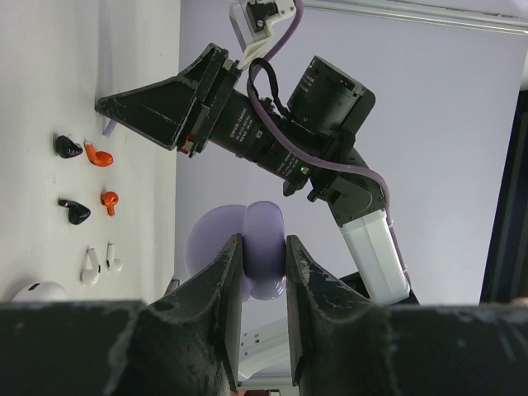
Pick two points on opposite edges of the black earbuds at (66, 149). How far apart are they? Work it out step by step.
Real span: about 1.4 cm
Opposite edges: (62, 157), (72, 141)
Span in pixels = sqrt((72 - 62)^2 + (157 - 141)^2) = 19 px
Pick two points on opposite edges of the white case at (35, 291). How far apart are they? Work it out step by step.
Real span: about 2.7 cm
Opposite edges: (19, 291), (65, 291)
Span in pixels = 65 - 19 = 46 px
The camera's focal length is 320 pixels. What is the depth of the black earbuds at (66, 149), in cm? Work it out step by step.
Depth = focal length * real span / span in pixels = 320 * 1.4 / 19 = 23.6 cm
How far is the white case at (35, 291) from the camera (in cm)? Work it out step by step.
Depth = focal length * real span / span in pixels = 320 * 2.7 / 46 = 18.8 cm
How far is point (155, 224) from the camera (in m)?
0.563
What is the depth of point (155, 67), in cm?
50.7
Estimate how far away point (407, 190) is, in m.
0.886
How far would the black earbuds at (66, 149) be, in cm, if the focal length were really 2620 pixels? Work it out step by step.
Depth = focal length * real span / span in pixels = 2620 * 1.4 / 19 = 193.1 cm
